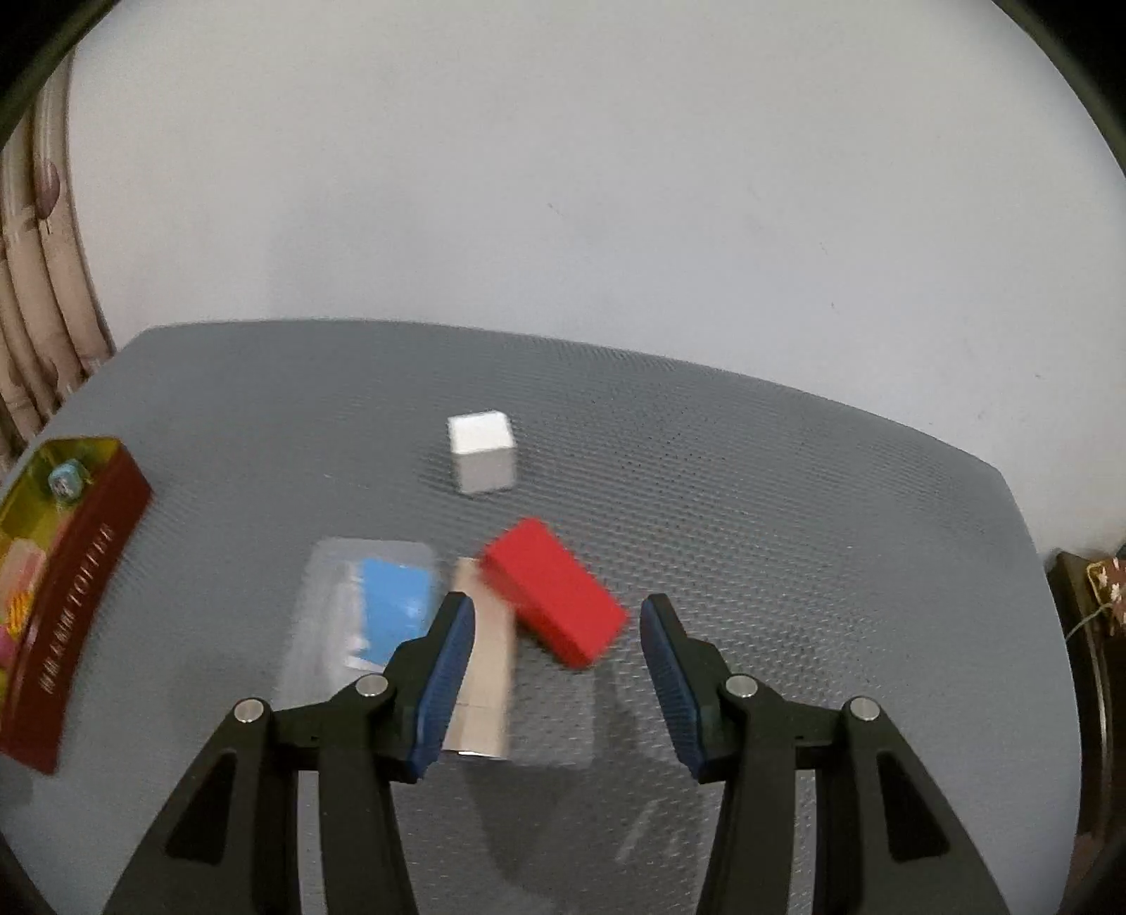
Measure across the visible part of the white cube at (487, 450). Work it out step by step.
Actual size ≈ 3.2 cm
Edges: (452, 456), (515, 447)
Size in pixels = √((515 − 452)² + (456 − 447)²) = 64 px
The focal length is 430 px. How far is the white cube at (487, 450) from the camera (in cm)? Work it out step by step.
Distance = focal length × actual size / size in pixels = 430 × 3.2 / 64 = 21.5 cm
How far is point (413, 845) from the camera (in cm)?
11.8
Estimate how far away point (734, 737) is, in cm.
6.5
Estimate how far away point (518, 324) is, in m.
0.347
